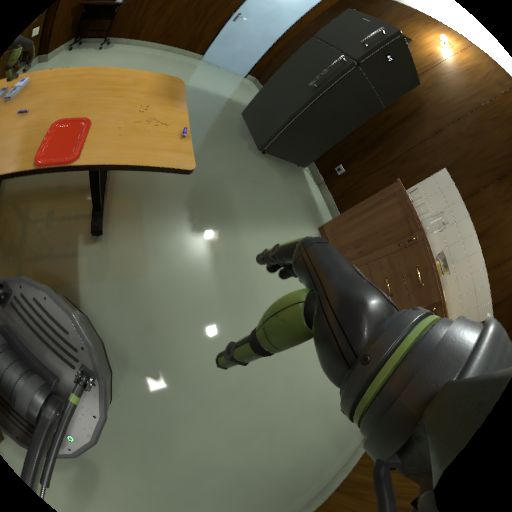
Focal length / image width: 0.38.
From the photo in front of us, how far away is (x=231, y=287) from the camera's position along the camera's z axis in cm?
91.5

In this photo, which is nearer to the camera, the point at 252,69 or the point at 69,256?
the point at 69,256

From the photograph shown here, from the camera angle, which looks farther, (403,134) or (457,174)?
(403,134)

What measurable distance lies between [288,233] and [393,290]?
0.859 m

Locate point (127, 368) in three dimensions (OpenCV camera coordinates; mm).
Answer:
(-467, 409, 518)

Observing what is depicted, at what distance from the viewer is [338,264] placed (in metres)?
0.100

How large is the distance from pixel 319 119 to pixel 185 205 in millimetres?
1219

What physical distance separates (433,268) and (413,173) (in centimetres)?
86.5

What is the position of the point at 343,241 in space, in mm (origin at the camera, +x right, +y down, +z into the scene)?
(678, -112, 1407)

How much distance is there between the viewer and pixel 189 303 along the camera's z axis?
766 mm

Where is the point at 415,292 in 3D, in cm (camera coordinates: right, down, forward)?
(106.4, 24.3, 98.2)

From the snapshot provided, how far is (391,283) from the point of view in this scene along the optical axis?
1121 mm

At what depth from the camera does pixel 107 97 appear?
0.314 m

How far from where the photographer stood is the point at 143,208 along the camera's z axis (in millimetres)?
777

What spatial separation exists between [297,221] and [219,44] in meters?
3.040

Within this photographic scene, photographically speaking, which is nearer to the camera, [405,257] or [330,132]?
[405,257]

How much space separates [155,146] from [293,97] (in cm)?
127.4

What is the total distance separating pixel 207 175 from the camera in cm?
107.9

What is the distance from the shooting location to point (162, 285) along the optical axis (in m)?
0.724

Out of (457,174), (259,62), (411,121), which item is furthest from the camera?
(259,62)

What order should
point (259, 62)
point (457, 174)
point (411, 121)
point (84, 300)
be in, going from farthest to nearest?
point (259, 62) → point (411, 121) → point (457, 174) → point (84, 300)

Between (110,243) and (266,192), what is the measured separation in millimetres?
1058

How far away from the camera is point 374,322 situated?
6.4cm
